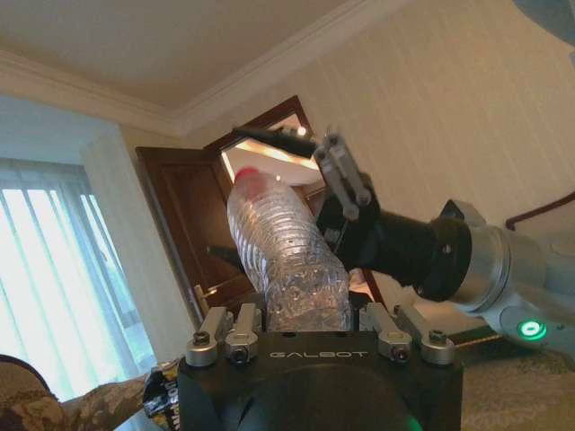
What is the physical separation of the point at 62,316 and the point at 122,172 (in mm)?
1006

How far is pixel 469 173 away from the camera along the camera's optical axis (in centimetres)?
226.2

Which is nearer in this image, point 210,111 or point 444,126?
point 444,126

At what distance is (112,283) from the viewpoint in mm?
2686

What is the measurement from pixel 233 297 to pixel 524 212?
1940 mm

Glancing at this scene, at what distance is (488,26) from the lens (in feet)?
7.124

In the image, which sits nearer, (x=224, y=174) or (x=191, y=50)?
(x=191, y=50)

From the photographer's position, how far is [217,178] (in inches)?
107.71

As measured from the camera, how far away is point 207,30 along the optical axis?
2.128 m

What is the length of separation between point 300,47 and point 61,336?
8.227 ft

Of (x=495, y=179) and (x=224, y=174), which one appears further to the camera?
(x=224, y=174)

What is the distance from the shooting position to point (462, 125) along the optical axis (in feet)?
7.402

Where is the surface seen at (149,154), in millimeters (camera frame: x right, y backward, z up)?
(-879, -2268, 410)

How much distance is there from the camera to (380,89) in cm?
239.6

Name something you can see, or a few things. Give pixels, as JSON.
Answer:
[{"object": "bottle", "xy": [287, 260]}]

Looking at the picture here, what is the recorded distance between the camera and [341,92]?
2.475 meters

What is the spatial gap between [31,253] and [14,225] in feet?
0.671

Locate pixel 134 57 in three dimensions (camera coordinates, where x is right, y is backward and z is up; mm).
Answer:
(-912, -2112, 970)
